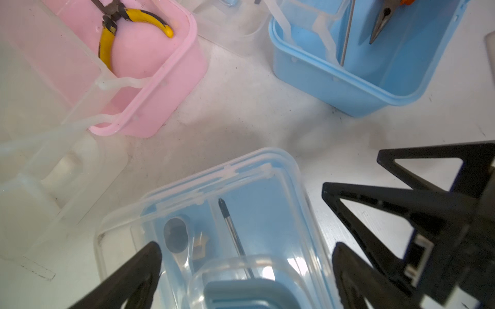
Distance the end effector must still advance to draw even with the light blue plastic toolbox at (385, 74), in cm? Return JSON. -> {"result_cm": 17.9}
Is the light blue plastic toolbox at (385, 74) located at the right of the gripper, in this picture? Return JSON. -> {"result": true}
